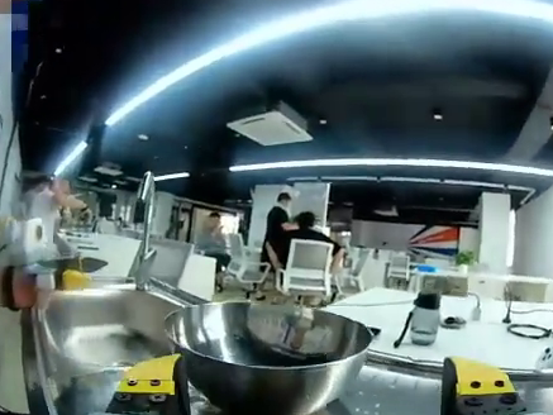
Input: How much distance separates the camera from the spot at pixel (520, 138)?
Output: 2.33 m
Input: How far off is the spot at pixel (414, 196) from whoever took this picture?
Output: 4.70 m
Input: Checking: how far is the spot at pixel (414, 196) from the spot at pixel (427, 401)?
Output: 5.15 m
Input: Work out whether the spot at pixel (160, 172) or the spot at pixel (123, 105) is the more distant one.
Output: the spot at pixel (160, 172)
Input: If you measured straight from the spot at pixel (160, 172) to the spot at pixel (123, 105) with a ruler, what would you get?
Output: 2.65 m
